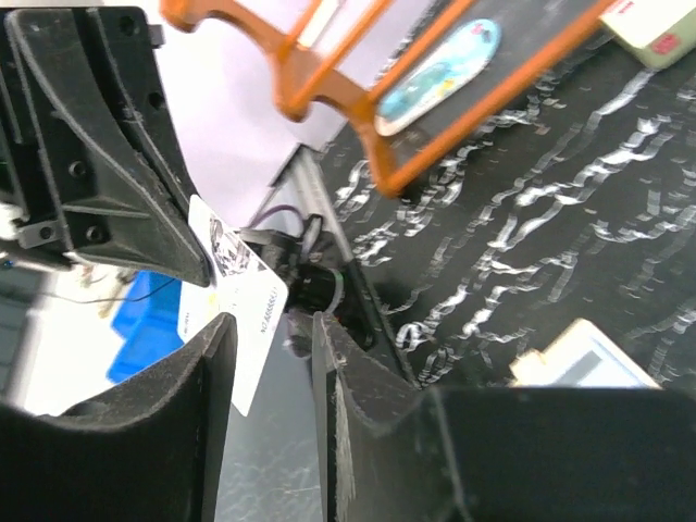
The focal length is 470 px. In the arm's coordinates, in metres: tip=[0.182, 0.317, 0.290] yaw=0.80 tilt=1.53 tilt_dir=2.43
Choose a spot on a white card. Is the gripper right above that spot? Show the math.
White card: pixel (246, 293)
Going straight down, the gripper lands at: (648, 450)
Gap right in the image ≈ -0.010 m
Gap up in the image ≈ 0.015 m
Image right, in the arm's axes = (cos(yaw), sin(yaw)) = (cos(0.80), sin(0.80)) = (0.697, 0.717)
Image up, in the arm's axes = (-sin(yaw), cos(yaw)) = (-0.717, 0.697)
Move = gap right · image right + gap up · image up = -0.010 · (0.697, 0.717) + 0.015 · (-0.717, 0.697) = (-0.018, 0.003) m
New position = tip + move = (0.182, 0.317) + (-0.018, 0.003) = (0.164, 0.320) m
Distance to move = √((-0.018)² + 0.003²) = 0.018 m
Lined up (within 0.02 m)? 0.018 < 0.02, so yes
